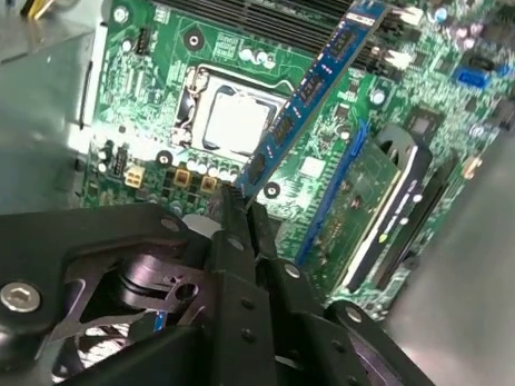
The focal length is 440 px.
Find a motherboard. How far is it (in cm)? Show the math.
Location: (207, 59)
Opposite edges: (94, 111), (484, 153)
Apparent size = √((484 - 94)² + (153 - 111)²) = 392 px
Physical size ≈ 24.6 cm
Depth = focal length · physical size / apparent size = 440 · 24.6 / 392 = 27.6 cm
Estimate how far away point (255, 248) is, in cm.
14.1
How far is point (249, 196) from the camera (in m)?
0.168
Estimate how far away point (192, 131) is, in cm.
27.5
